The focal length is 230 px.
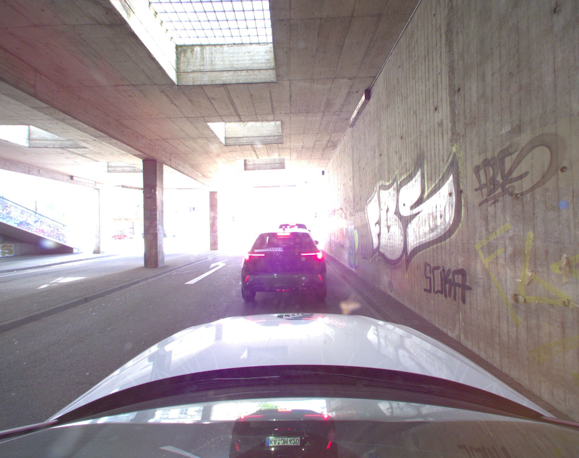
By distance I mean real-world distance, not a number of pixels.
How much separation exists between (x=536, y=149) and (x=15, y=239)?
2246 centimetres

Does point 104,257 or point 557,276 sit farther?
point 104,257

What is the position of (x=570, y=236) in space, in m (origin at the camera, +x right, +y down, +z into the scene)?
(2.07, 0.06, 1.64)

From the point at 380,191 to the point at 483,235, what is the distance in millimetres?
2854

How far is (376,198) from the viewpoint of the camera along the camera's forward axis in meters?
5.41

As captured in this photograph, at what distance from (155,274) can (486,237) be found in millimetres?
8314

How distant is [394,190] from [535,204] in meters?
2.66

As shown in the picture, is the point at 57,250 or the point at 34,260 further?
the point at 57,250

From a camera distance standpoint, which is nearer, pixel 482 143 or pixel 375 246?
pixel 482 143

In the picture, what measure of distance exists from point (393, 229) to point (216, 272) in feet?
19.6

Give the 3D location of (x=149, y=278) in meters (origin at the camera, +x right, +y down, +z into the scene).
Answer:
(-4.32, 1.52, 7.07)

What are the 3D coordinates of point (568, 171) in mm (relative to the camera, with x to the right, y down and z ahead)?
(2069, -423, 1652)

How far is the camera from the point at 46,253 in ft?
51.5

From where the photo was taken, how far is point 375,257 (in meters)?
5.51

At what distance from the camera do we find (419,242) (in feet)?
11.9

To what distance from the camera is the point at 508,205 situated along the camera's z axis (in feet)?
6.92

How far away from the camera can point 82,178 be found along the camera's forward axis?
1438cm

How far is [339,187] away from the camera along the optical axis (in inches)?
371

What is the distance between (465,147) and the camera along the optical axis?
102 inches

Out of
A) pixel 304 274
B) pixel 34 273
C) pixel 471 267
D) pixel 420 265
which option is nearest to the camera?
pixel 471 267

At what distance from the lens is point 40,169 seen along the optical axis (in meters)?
12.2

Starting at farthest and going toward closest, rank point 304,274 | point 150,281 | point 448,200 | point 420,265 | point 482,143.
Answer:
1. point 150,281
2. point 304,274
3. point 420,265
4. point 448,200
5. point 482,143

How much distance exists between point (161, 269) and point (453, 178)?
8775 millimetres
